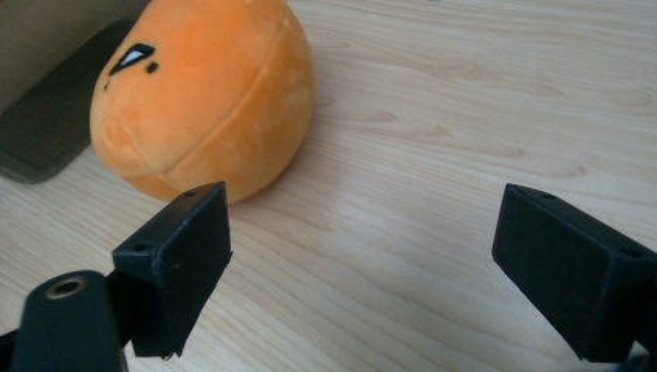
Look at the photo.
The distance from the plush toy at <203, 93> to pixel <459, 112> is 168 mm.
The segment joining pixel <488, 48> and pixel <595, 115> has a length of 89 mm.
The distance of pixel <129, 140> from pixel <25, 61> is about 336 mm.
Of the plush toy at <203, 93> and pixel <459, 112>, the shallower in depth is the plush toy at <203, 93>.
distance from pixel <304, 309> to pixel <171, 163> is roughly 100 mm
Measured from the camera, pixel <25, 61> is 359 mm away.
